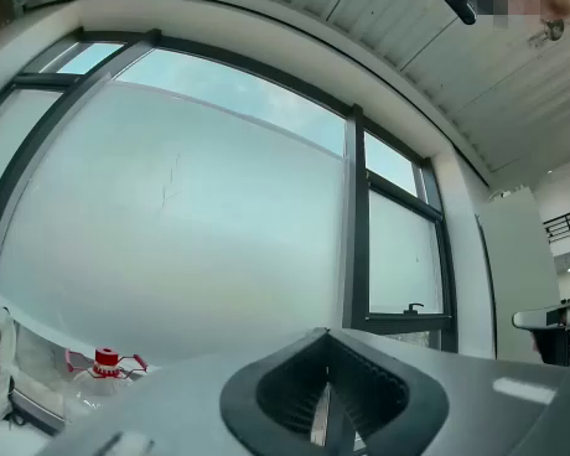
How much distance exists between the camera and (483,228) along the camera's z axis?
84.3cm

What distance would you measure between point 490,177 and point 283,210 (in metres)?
2.751

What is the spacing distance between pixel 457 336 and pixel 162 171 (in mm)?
1931

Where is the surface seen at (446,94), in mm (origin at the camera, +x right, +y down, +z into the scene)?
(1373, -1250, 1075)

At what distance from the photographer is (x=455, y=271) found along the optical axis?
38.91 inches

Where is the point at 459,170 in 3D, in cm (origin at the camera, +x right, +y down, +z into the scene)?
(143.8, -52.0, 111.9)

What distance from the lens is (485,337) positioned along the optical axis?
0.630 metres

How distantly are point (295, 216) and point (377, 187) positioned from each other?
1.835ft

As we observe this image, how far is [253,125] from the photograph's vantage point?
93.8 centimetres

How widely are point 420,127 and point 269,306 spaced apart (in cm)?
175.3

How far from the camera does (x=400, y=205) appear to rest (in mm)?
1080

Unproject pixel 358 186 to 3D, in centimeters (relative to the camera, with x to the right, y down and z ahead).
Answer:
(38.4, -22.5, 92.1)

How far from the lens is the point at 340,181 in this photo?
100.3 centimetres

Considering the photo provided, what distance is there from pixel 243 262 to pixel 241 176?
373mm

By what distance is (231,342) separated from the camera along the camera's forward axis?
59.5 centimetres

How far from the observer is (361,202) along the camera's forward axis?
886mm

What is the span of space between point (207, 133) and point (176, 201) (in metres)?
0.375

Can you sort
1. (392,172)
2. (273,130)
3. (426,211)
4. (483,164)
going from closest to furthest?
(273,130) < (426,211) < (392,172) < (483,164)

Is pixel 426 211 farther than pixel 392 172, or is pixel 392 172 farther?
pixel 392 172

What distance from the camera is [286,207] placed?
0.842m

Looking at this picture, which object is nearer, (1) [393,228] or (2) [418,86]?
(1) [393,228]

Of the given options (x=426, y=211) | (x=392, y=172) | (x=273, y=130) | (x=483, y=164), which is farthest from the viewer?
(x=483, y=164)

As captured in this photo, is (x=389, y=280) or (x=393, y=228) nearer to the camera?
(x=389, y=280)
